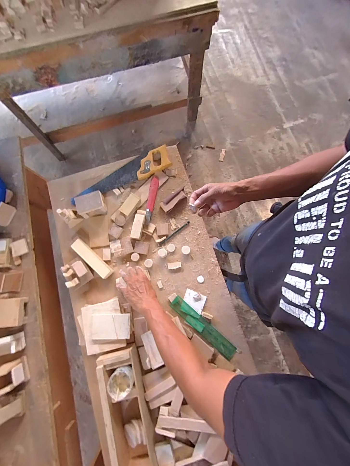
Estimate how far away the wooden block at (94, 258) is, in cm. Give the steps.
Edges: (74, 241), (109, 276)
Physical span parallel to the image plane ≈ 17.6 cm
Span in pixels = sqrt((109 - 74)^2 + (276 - 241)^2) = 49 px
Focal length ≈ 190 px
Distance from the camera = focal length * physical span / span in pixels = 190 * 17.6 / 49 = 68.2 cm
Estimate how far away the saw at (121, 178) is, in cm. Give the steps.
Edges: (71, 203), (167, 153)
Physical span parallel to the image plane ≈ 41.5 cm
Span in pixels = sqrt((167 - 71)^2 + (203 - 153)^2) = 108 px
Distance from the camera = focal length * physical span / span in pixels = 190 * 41.5 / 108 = 73.0 cm
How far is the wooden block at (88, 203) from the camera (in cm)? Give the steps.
Edges: (76, 209), (104, 201)
Physical span parallel to the image plane ≈ 10.6 cm
Span in pixels = sqrt((104 - 76)^2 + (209 - 201)^2) = 29 px
Distance from the camera = focal length * physical span / span in pixels = 190 * 10.6 / 29 = 69.4 cm
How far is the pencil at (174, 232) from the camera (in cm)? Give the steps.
Edges: (159, 244), (189, 222)
Physical span parallel to the image plane ≈ 13.9 cm
Span in pixels = sqrt((189 - 159)^2 + (244 - 222)^2) = 37 px
Distance from the camera = focal length * physical span / span in pixels = 190 * 13.9 / 37 = 71.4 cm
